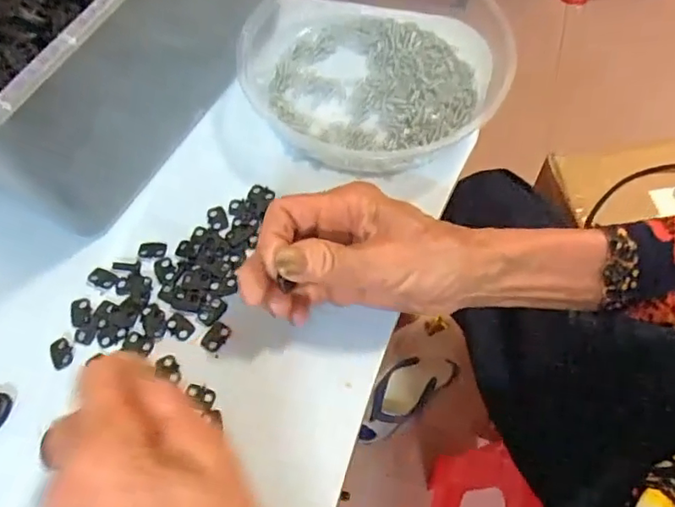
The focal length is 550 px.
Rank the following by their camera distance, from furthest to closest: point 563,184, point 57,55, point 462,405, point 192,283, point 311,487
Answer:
1. point 462,405
2. point 563,184
3. point 192,283
4. point 311,487
5. point 57,55

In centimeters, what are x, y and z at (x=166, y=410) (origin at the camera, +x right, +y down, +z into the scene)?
(-6.8, 6.2, 21.7)

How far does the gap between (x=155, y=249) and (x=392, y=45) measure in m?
0.237

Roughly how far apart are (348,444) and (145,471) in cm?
13.7

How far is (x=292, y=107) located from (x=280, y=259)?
0.173 meters

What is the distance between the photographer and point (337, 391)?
0.313 metres

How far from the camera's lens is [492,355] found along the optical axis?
1.588ft

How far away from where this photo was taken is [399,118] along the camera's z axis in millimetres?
398

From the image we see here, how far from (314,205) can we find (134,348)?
14.1 centimetres

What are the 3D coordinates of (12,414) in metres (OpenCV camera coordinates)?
(-0.187, 0.092, 0.310)

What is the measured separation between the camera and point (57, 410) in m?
0.310

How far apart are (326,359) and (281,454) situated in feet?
0.191

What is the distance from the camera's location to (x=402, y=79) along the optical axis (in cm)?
41.4

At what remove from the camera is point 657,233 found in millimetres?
318

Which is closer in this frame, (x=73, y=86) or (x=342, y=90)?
(x=73, y=86)

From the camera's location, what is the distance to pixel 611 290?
0.319 m

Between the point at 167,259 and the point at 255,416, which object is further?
the point at 167,259

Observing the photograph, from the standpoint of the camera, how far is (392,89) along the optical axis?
1.350ft

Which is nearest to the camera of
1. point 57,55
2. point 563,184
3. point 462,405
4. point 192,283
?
point 57,55

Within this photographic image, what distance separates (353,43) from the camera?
0.440m

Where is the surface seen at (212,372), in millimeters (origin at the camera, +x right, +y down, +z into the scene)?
(-73, 70, 320)

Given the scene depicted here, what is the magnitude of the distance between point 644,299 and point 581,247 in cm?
5.1

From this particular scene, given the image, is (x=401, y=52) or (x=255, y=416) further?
(x=401, y=52)
